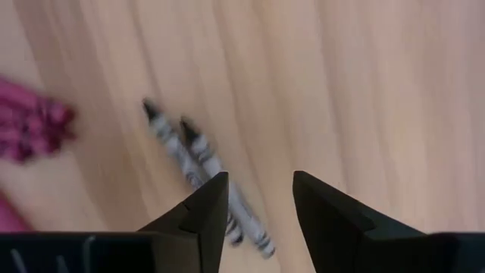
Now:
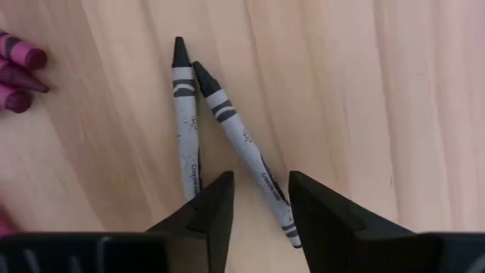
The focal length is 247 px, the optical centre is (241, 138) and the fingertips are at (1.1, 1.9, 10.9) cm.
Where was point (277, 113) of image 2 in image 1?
[251, 144]
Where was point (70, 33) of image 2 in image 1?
[92, 95]
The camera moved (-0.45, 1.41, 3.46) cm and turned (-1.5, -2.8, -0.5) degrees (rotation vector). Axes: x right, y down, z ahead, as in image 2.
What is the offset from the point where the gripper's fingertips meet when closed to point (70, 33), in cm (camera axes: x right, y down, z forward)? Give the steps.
Match in image 1: (92, 95)
Lens distortion: small
Without the rotation = (92, 95) rotated by (1.5, 2.8, 0.5) degrees = (108, 88)
Parallax in y = 88 - 33 = 55 px
Pixels from centre = 88 - 138 = -50 px
Depth = (focal length * move down - pixels from centre * move ahead) / parallax = (247 * 1.41 - (-50) * 3.46) / 55 = (348.27 - (-173)) / 55 = 521.27 / 55 = 9.5 cm
Right of the camera ~ -6.7 cm
Down from the camera ~ -4.1 cm
From the fingertips = (right, down, depth) - fingertips = (-6.7, -4.1, 9.5) - (1.1, 1.9, 10.9) = (-7.8, -6.0, -1.4) cm
Would the fingertips close on that exact spot? no
